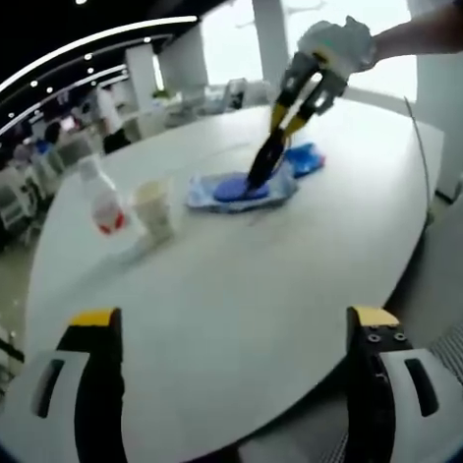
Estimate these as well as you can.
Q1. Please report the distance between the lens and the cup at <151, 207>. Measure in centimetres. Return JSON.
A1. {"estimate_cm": 30.0}

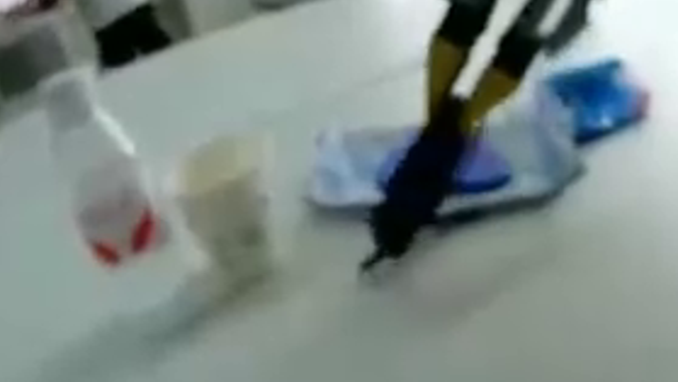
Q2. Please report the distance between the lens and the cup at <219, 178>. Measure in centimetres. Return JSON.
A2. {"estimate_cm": 30.4}

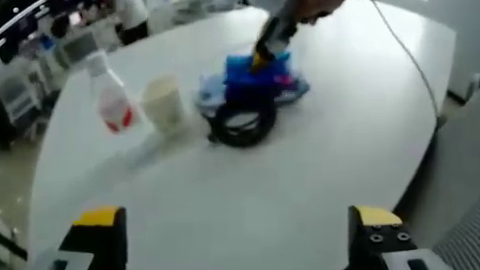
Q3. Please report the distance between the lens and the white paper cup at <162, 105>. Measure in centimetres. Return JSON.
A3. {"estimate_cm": 30.4}

